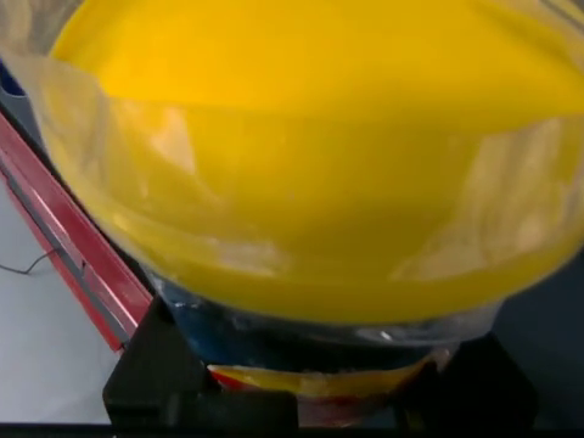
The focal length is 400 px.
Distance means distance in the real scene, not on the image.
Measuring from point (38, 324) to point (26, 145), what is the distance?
100.5 centimetres

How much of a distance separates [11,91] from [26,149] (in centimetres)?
10.4

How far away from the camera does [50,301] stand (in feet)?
4.000

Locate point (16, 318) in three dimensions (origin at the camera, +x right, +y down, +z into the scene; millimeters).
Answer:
(-856, 308, 1191)

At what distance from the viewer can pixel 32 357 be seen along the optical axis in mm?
1126

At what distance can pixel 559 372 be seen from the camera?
0.952ft

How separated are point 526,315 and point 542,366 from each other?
1.52 inches

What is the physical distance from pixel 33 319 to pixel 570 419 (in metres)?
1.351

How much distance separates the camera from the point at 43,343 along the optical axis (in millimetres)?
1148

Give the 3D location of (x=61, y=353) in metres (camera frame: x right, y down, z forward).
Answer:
(-0.676, 0.394, 1.133)

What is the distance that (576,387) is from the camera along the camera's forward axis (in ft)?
0.935

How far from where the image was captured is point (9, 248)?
132.4cm

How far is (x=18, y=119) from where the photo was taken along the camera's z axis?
43.0cm

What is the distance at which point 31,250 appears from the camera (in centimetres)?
132.1

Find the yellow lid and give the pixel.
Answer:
(326, 134)
